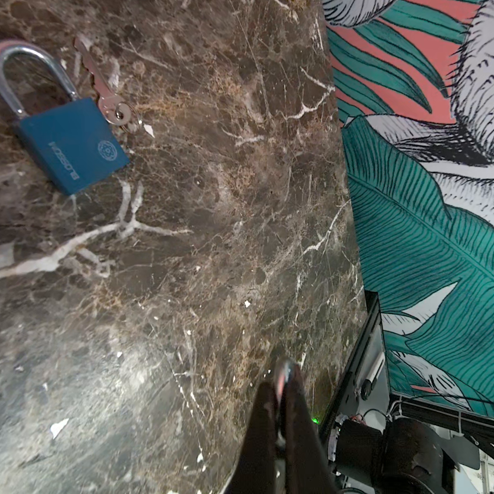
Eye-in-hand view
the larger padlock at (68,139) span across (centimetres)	3.4
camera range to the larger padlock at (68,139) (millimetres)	134
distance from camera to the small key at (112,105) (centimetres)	16.2
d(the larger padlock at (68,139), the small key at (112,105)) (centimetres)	4.0
